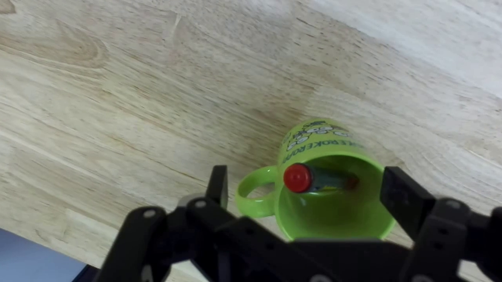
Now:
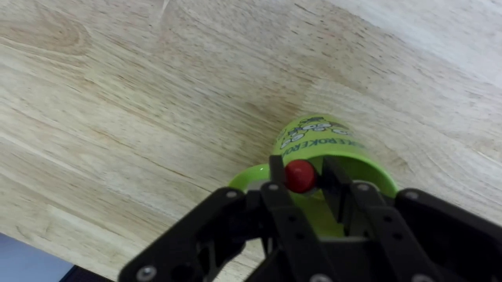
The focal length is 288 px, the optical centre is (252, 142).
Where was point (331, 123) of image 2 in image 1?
[332, 127]
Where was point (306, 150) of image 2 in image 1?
[311, 151]
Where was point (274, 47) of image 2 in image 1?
[278, 57]
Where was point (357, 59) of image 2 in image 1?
[354, 67]
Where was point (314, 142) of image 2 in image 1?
[318, 144]
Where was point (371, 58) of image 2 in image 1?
[367, 66]
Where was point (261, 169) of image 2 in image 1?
[268, 170]
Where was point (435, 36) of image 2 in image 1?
[426, 45]
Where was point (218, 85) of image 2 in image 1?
[227, 93]
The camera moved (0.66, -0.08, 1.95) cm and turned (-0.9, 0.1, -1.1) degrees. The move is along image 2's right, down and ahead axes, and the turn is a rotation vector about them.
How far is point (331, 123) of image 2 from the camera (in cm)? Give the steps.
In image 1: (332, 127)
Lens distortion: small
With the camera's turn undone = (332, 127) rotated by (0.9, -0.1, 1.1) degrees = (332, 124)
Disparity in x = 332 - 331 = 1 px, too small to triangulate
Depth by eye ≈ 22.4 cm
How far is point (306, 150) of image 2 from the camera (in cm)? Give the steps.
In image 1: (311, 151)
Lens distortion: small
With the camera's turn undone = (311, 151) rotated by (0.9, -0.1, 1.1) degrees = (310, 148)
Disparity in x = 310 - 306 = 4 px, too small to triangulate
Depth by eye ≈ 18.1 cm
